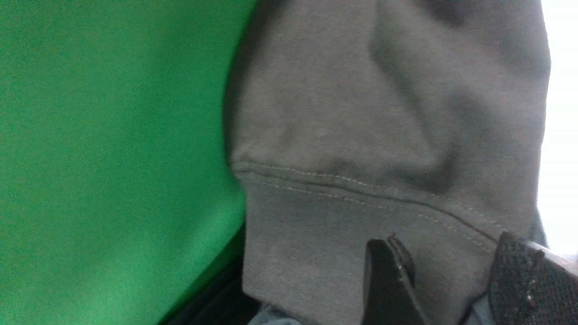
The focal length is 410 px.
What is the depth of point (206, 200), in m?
0.15
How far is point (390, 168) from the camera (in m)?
0.13
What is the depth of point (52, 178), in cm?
11.4
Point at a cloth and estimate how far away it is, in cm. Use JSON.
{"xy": [386, 98], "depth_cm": 13.3}
